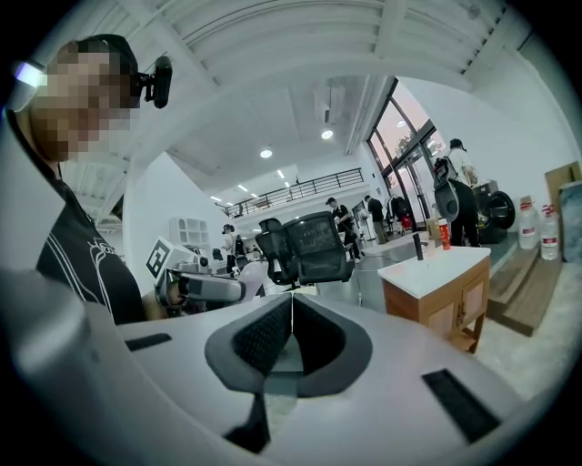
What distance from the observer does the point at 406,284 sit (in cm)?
53.4

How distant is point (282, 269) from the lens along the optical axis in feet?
5.553

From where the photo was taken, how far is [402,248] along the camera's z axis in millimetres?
2788

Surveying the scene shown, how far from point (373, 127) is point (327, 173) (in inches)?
124.39

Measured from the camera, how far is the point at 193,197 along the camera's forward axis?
334.3 centimetres

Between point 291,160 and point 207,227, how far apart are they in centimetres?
560.0

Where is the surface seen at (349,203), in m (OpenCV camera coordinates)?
(3.065, -1.423, 7.104)

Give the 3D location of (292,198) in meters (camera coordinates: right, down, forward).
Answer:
(-0.052, -1.660, 7.312)

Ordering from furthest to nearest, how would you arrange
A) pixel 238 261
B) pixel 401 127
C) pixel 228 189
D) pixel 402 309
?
pixel 228 189 > pixel 401 127 > pixel 238 261 > pixel 402 309

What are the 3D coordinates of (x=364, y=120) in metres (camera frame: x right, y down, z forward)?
(2.937, -4.520, 4.434)

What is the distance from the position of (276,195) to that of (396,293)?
730.8 centimetres

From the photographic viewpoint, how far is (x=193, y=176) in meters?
6.383

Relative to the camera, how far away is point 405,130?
9.923 ft

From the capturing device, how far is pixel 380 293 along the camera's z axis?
1.368 meters

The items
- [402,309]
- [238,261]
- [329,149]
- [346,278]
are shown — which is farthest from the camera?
[329,149]

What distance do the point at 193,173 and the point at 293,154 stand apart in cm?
565.3

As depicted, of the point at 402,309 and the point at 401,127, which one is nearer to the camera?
the point at 402,309

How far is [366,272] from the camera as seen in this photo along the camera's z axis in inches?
85.87

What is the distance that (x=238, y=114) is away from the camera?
4.285 m

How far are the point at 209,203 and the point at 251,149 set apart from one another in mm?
3846

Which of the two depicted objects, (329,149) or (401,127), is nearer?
(401,127)

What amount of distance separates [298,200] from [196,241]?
17.034ft

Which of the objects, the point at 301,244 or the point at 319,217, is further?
the point at 301,244
